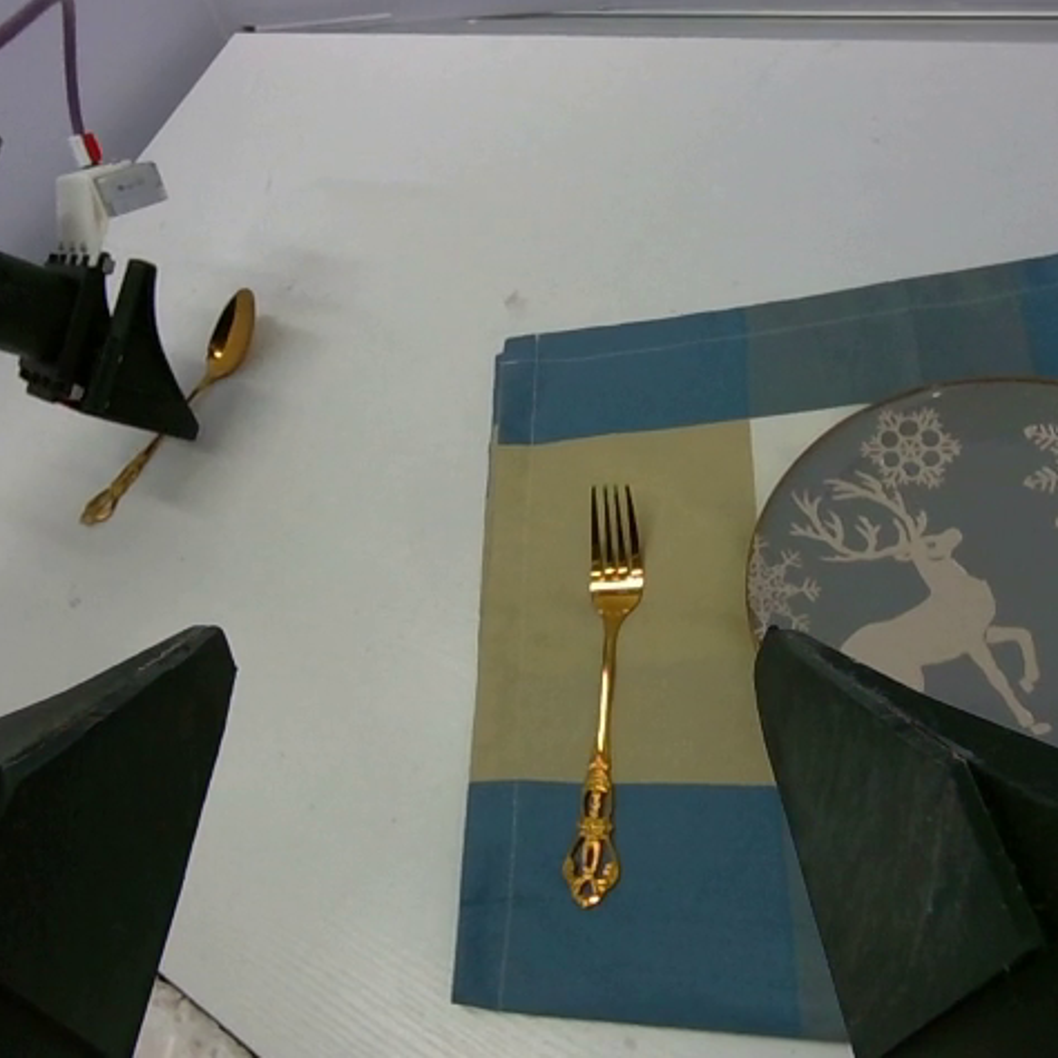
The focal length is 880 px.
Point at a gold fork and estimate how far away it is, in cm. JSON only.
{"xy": [617, 556], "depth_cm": 45.4}
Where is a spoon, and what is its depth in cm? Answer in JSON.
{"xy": [231, 342], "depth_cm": 62.7}
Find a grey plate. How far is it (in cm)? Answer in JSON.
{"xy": [989, 539], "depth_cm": 39.4}
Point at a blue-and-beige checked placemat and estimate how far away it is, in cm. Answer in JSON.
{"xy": [690, 409], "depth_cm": 48.7}
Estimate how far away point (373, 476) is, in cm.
54.5
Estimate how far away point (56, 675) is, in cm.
56.1
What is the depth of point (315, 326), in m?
0.63
